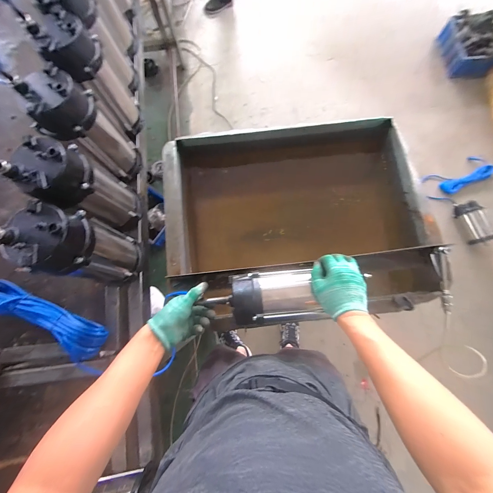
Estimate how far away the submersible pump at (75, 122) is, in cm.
54.9
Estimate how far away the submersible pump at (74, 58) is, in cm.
57.6
